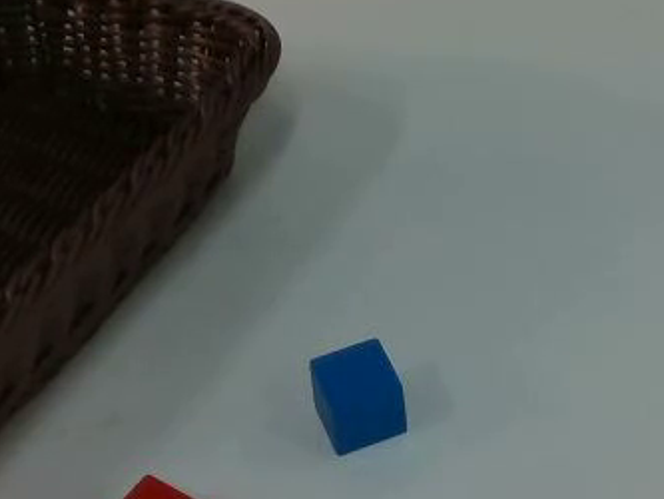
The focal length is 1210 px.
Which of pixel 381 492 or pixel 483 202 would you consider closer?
pixel 381 492

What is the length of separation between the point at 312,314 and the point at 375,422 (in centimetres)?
7.6

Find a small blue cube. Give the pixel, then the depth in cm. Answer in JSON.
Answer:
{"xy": [357, 398], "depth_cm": 45.3}

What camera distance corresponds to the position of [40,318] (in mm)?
461

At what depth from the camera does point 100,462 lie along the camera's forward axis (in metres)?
0.48

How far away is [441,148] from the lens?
0.59m

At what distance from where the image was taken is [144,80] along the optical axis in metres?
0.60

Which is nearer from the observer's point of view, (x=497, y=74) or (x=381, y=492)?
(x=381, y=492)

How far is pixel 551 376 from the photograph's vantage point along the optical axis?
48.8cm

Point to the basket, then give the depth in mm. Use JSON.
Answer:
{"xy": [146, 212], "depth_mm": 494}

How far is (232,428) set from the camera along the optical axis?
486 mm

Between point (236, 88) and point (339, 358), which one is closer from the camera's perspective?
point (339, 358)

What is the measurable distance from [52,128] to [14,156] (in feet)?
0.08

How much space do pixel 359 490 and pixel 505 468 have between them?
0.06 m

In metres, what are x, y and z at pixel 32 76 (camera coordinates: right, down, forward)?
(-0.146, -0.084, 0.630)

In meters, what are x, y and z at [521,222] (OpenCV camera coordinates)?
(0.086, -0.013, 0.552)

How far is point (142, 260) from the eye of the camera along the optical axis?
52.2cm

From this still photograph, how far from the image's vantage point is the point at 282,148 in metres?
0.60

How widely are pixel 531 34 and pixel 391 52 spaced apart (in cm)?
7.5
